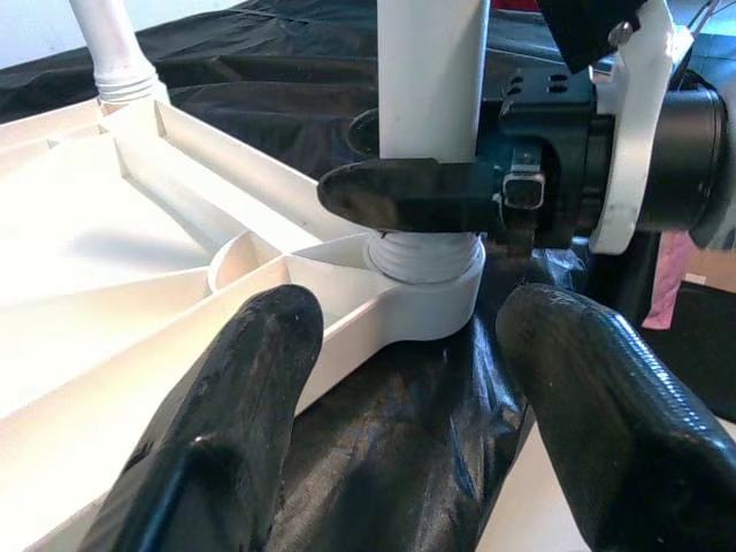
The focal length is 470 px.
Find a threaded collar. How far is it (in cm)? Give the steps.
Position in the image: (423, 254)
Edge pixels: (364, 257), (471, 259)
Span in pixels = √((471 − 364)² + (259 − 257)²) = 107 px
Physical span ≈ 4.3 cm
Depth = focal length × physical span ÷ span in pixels = 470 × 4.3 ÷ 107 = 18.9 cm
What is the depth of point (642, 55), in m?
0.118
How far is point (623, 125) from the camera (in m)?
0.130
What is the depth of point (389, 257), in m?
0.182
